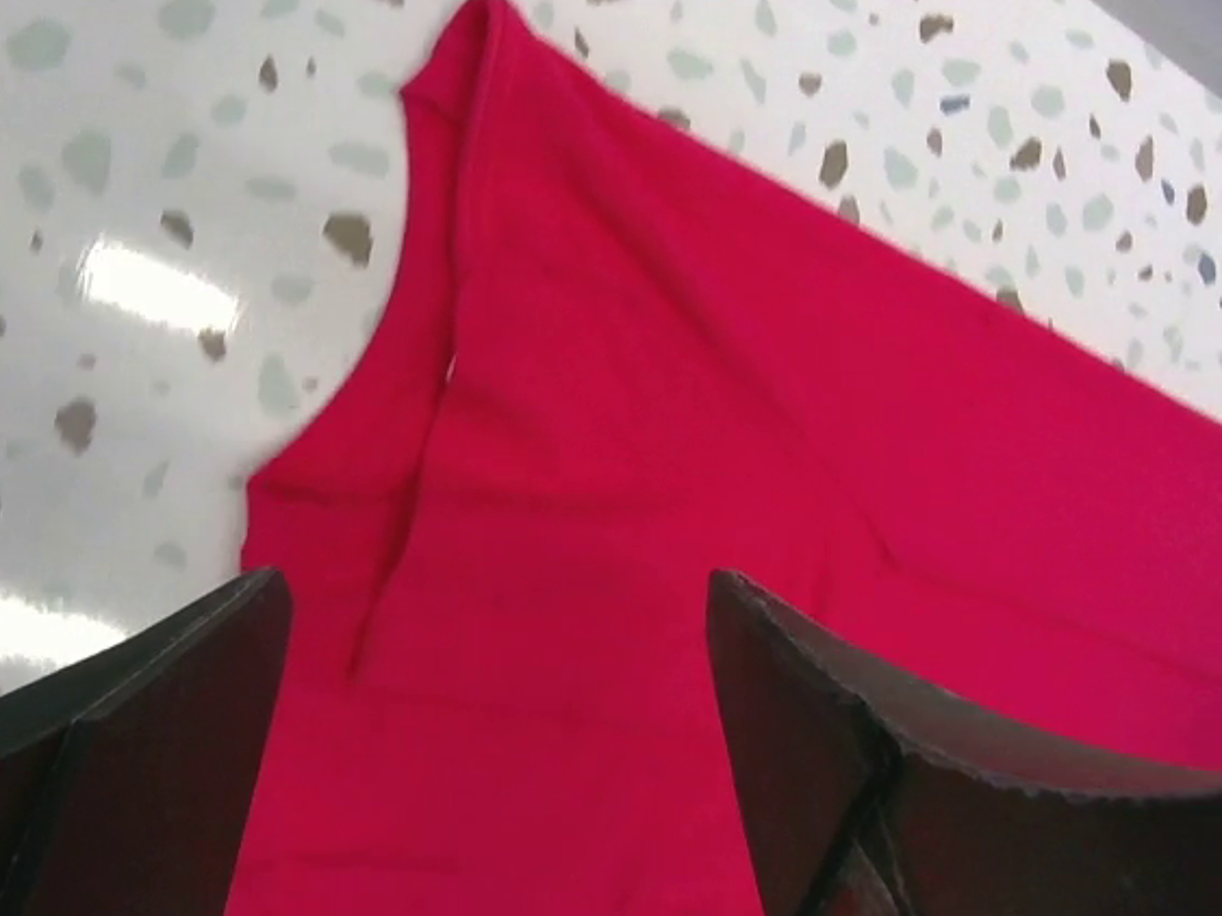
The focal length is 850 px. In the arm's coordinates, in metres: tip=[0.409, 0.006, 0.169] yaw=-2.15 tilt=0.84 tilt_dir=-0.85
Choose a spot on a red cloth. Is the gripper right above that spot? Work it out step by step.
Red cloth: at (704, 376)
Going straight down, the gripper lands at: (385, 500)
Gap right in the image ≈ 0.124 m
Gap up in the image ≈ 0.046 m
Image right, in the arm's axes = (cos(yaw), sin(yaw)) = (cos(-2.15), sin(-2.15)) = (-0.547, -0.837)
Image up, in the arm's axes = (-sin(yaw), cos(yaw)) = (0.837, -0.547)
Move = gap right × image right + gap up × image up = 0.124 × (-0.547, -0.837) + 0.046 × (0.837, -0.547) = (-0.029, -0.129) m
Target = tip + move = (0.409, 0.006) + (-0.029, -0.129) = (0.380, -0.123) m
Length of the move = √((-0.029)² + (-0.129)²) = 0.132 m
Lined up (within 0.02 m)? 0.132 ≥ 0.02, so no
